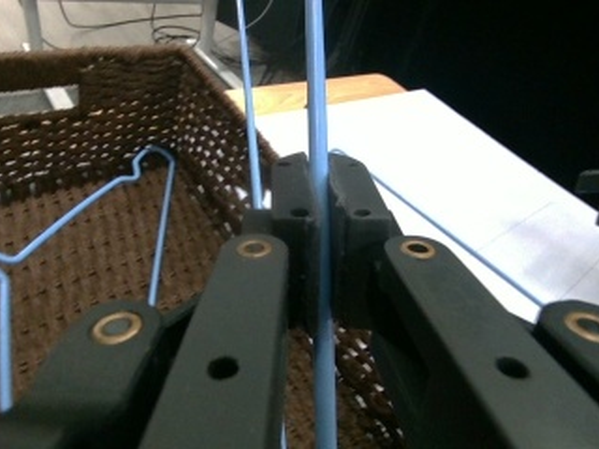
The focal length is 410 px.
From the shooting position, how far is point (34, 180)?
1.118 feet

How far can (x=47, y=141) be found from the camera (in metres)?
0.328

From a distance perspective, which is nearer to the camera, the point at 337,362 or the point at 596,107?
the point at 337,362

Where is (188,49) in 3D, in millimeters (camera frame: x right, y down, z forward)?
(-96, -151, 347)

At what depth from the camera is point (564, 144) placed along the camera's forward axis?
3.848 ft

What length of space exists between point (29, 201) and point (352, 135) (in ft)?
1.306

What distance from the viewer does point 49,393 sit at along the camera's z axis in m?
0.050

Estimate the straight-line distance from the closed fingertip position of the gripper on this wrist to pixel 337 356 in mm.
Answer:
204

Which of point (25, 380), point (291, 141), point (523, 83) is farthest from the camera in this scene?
point (523, 83)

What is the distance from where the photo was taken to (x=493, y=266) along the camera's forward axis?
1.498ft

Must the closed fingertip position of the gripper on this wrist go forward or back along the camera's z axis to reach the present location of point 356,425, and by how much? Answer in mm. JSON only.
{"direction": "forward", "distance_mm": 174}

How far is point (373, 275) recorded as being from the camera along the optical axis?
8.9cm

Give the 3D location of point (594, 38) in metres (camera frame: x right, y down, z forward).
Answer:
(0.770, -0.487, 1.079)

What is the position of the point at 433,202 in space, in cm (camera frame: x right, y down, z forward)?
(16.6, -2.7, 51.1)

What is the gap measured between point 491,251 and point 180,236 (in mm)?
349

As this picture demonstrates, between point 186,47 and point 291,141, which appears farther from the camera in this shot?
point 291,141

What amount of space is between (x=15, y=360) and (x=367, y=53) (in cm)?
166.3

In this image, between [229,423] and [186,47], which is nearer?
[229,423]

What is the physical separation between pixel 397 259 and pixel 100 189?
0.340 m

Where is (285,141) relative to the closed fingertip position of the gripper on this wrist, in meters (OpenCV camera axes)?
(-0.019, -0.100, 0.403)

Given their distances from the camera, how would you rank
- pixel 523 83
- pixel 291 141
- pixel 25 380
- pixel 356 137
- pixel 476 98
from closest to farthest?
pixel 25 380 → pixel 291 141 → pixel 356 137 → pixel 523 83 → pixel 476 98

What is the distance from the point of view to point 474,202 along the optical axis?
538 mm

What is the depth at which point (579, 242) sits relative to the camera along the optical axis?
54.3 centimetres

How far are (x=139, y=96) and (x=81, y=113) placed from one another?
0.050 m

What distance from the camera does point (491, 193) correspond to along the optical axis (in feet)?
1.856

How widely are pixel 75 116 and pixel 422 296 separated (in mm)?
347

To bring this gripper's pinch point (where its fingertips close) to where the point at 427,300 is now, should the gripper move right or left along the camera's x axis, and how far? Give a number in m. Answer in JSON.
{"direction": "right", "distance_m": 0.020}
